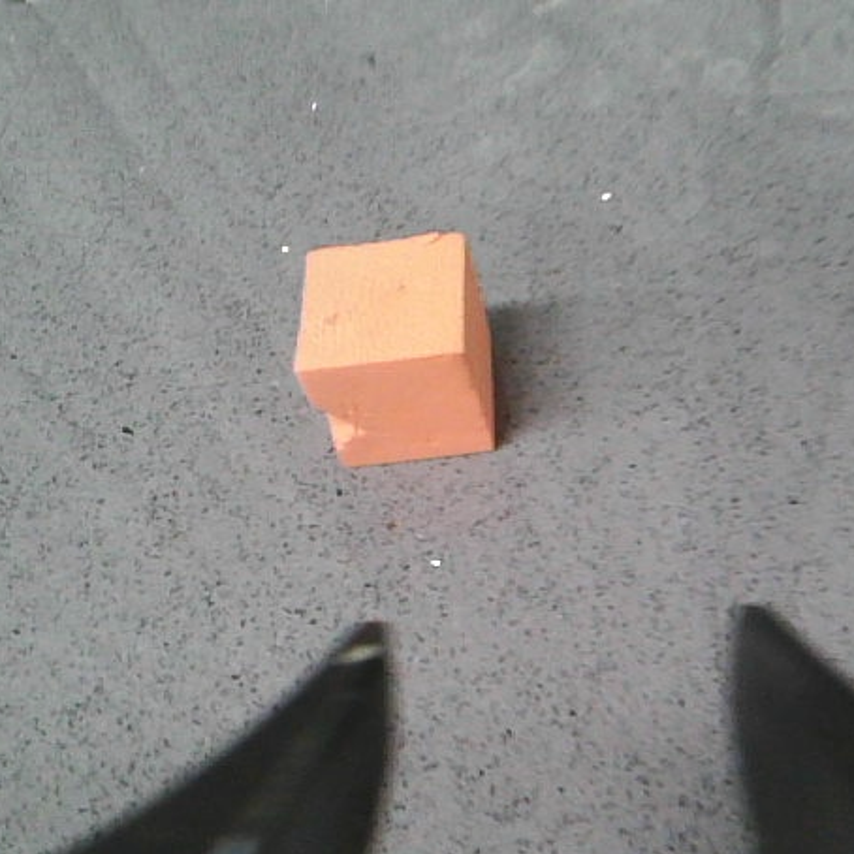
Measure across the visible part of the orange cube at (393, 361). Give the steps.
Real span ~ 8.4 cm
Endpoints: (379, 240), (406, 461)
Span in pixels = sqrt((406 - 379)**2 + (461 - 240)**2) = 223 px
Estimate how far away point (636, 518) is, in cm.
33.8
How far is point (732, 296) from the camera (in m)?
0.395
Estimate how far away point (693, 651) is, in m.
0.307
